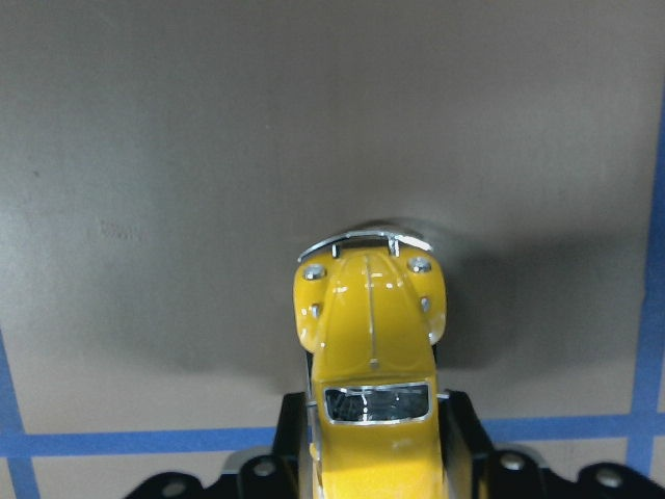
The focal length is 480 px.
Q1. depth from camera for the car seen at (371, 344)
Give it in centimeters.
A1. 13.5 centimeters

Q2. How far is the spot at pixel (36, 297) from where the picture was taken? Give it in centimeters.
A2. 17.3 centimeters

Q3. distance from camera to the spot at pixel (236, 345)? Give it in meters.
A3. 0.177 meters

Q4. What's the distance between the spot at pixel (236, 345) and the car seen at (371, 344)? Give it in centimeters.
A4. 6.3 centimeters

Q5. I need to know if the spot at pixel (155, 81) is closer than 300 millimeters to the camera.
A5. yep

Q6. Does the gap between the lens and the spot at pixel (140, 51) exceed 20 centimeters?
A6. nope

